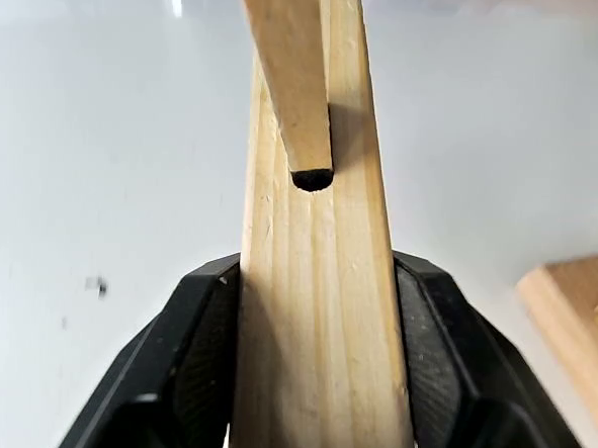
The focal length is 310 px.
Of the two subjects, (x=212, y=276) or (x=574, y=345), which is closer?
(x=212, y=276)

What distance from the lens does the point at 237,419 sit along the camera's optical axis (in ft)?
0.222

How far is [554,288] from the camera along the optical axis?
193mm

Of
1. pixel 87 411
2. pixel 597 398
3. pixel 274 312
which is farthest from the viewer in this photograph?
pixel 597 398

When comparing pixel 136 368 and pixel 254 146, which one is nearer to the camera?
pixel 136 368

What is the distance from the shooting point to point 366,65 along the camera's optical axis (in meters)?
0.108

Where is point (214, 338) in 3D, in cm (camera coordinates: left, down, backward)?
(1.8, 2.4, -6.5)

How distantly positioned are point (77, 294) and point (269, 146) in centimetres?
17.3

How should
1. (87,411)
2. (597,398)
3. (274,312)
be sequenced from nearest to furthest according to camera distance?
(87,411), (274,312), (597,398)

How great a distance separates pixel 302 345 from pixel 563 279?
21.5 cm

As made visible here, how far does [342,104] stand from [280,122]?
0.034m

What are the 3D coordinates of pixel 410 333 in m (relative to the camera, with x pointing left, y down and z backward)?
(-0.026, 0.026, -0.070)

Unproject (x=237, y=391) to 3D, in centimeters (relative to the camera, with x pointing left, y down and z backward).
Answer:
(1.4, 3.9, -7.0)

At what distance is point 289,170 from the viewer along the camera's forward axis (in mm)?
87

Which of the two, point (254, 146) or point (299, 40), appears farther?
point (254, 146)

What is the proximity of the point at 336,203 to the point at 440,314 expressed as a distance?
0.130 feet

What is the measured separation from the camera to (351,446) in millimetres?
64

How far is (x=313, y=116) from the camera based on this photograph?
0.237 feet

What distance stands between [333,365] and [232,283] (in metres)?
0.032

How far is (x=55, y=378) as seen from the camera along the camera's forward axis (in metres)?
0.158

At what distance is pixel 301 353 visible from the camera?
0.072m

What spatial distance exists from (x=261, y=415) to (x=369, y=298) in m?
0.037

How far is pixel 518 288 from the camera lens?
21.8 cm
